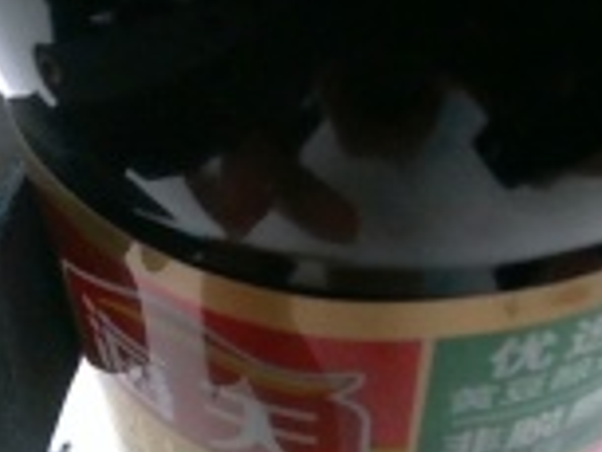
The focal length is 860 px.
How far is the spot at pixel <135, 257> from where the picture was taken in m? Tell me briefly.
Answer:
Close to 0.072m.
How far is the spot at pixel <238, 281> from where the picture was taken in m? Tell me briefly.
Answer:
Close to 0.068m.
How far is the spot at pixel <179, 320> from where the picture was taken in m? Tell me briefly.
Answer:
Close to 0.074m.
